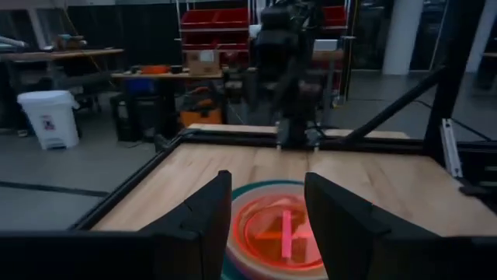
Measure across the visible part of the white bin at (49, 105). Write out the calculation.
Physical span ≈ 68.8 cm
Opposite edges: (47, 91), (51, 147)
Span in the image = √((51 - 47)² + (147 - 91)²) = 56 px
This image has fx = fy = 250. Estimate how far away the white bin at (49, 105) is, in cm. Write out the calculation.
Distance = focal length × physical span / span in the image = 250 × 68.8 / 56 = 307.1 cm
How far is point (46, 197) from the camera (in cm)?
220.6
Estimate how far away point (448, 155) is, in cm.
60.9
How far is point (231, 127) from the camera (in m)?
0.90
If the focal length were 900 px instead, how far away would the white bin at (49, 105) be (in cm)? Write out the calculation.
Distance = focal length × physical span / span in the image = 900 × 68.8 / 56 = 1105.7 cm
